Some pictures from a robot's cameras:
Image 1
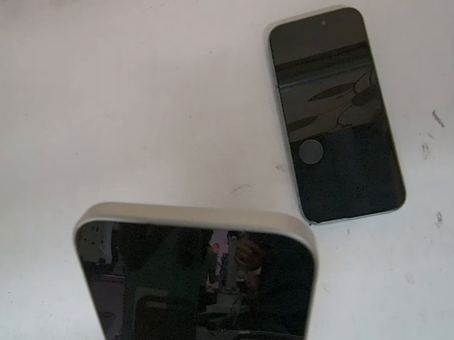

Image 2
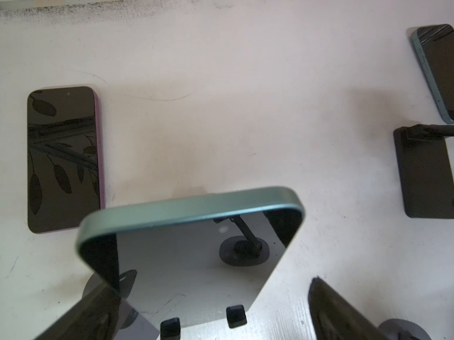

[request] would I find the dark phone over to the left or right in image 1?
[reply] right
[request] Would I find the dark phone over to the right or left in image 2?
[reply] left
